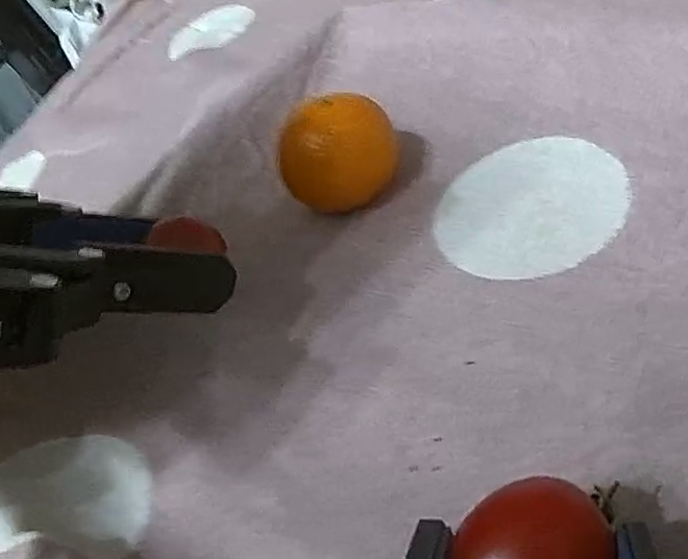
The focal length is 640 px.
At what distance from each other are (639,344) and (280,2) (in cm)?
39.4

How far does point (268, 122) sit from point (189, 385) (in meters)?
0.130

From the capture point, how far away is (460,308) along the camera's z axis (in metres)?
0.196

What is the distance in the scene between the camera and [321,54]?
0.311 meters

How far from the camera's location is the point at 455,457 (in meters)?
0.160

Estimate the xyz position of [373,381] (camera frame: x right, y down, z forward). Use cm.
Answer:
(0.9, 3.0, 18.9)

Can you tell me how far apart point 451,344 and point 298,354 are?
0.171ft

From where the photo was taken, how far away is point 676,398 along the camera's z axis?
0.140 metres

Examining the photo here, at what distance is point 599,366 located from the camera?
6.28 inches

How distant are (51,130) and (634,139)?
42.3 cm

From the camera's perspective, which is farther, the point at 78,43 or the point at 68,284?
the point at 78,43

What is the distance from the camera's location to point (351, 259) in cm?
23.1

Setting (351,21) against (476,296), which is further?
(351,21)

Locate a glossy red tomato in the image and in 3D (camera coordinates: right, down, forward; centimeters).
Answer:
[533,550], at (3.0, 4.4, 9.5)

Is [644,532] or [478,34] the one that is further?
[478,34]

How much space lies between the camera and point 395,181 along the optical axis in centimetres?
25.2

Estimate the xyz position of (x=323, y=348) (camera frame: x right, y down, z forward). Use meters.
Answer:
(-0.007, 0.022, 0.207)

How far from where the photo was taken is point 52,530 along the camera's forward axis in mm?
176
